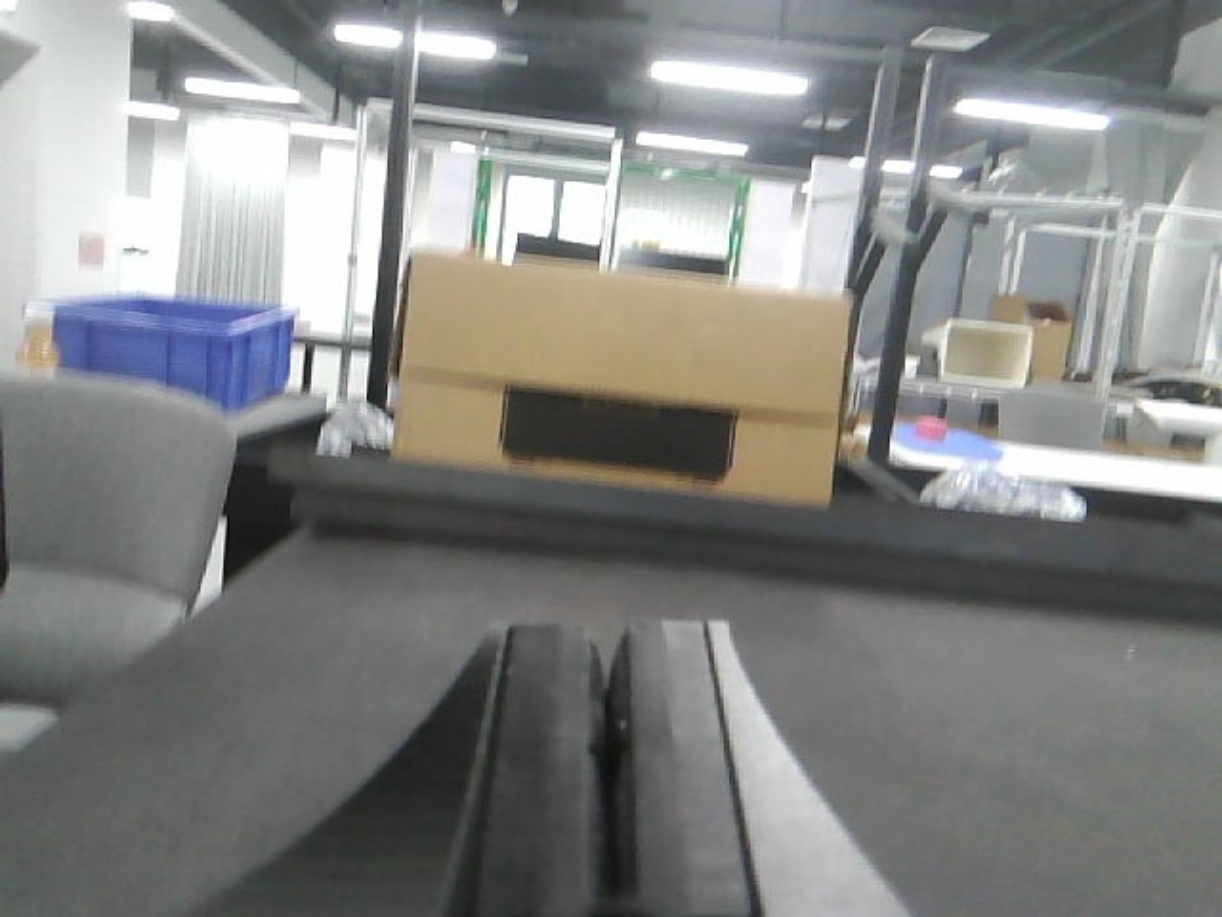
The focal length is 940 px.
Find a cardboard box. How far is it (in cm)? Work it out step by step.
Position in the image: (669, 383)
Opposite edges: (403, 353), (839, 402)
Apparent span = √((839 − 403)² + (402 − 353)²) = 439 px
True span ≈ 45.3 cm
Depth = focal length × true span / apparent span = 940 × 45.3 / 439 = 97.0 cm
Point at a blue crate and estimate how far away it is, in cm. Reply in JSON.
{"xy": [222, 352], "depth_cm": 150.0}
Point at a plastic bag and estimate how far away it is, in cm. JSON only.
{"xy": [978, 488], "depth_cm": 175.5}
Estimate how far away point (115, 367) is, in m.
1.51
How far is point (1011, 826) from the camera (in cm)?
53.3
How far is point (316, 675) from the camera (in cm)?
63.1
